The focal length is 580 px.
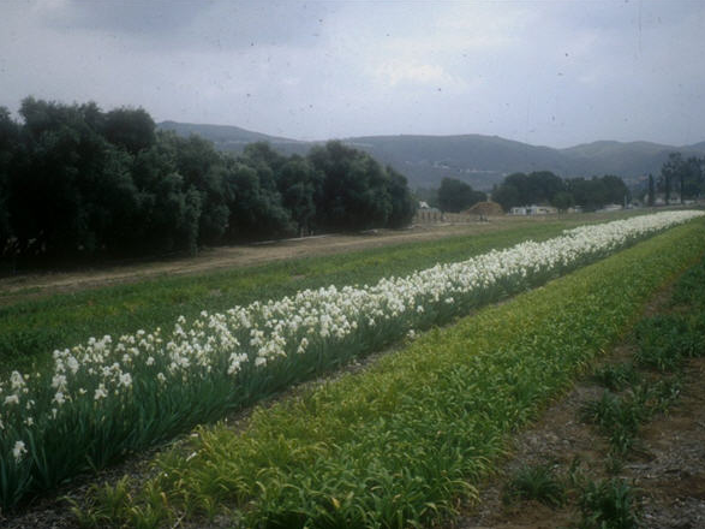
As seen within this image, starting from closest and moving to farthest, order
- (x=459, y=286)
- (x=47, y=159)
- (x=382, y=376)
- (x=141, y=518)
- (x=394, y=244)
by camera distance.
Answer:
(x=141, y=518)
(x=382, y=376)
(x=459, y=286)
(x=47, y=159)
(x=394, y=244)

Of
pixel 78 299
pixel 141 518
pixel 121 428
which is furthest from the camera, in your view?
pixel 78 299

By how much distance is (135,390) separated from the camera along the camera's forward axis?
5849mm

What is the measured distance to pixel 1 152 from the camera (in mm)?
21377

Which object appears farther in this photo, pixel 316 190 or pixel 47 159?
pixel 316 190

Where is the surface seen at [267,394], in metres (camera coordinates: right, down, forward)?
(-1.04, 1.60, 7.11)

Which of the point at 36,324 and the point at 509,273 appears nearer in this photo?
the point at 36,324

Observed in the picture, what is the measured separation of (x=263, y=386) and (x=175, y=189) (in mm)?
23415

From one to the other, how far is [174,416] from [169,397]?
267mm

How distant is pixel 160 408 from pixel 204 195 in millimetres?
26366

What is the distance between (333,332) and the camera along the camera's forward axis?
8695mm

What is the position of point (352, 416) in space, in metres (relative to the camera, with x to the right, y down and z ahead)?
(0.00, 1.53, 5.86)

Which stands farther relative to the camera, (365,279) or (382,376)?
(365,279)

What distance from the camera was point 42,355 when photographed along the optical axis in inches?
362

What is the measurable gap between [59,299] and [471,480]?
13.7 meters

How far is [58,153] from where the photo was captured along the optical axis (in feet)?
76.1

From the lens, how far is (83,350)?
777 centimetres

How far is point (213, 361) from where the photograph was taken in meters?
7.01

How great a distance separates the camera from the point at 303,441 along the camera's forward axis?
521 cm

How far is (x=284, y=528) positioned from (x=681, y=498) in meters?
3.19

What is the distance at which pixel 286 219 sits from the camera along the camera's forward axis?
39.6m

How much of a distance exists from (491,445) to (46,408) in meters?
4.11

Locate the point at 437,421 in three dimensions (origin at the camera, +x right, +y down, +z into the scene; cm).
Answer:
(81, 149, 552)
